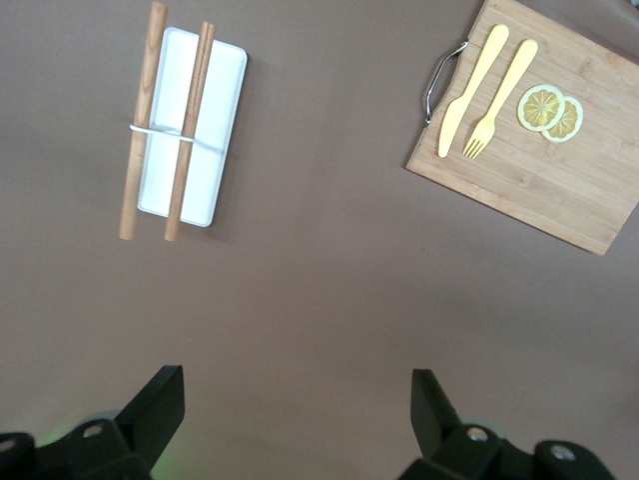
the surface at (269, 140) distance from viewpoint ... 52.9 cm.
more distant of the surface at (425, 442) / the surface at (219, 123) ... The surface at (219, 123).
nearest pick (the surface at (583, 305), the surface at (100, 71)) ... The surface at (100, 71).
distance from the surface at (425, 442) to the surface at (100, 71) ... 57.1 cm.
Euclidean distance the surface at (583, 305) to the surface at (557, 236) ... 13.3 cm.
spatial distance the surface at (269, 140) to the surface at (219, 123) ... 6.9 cm.
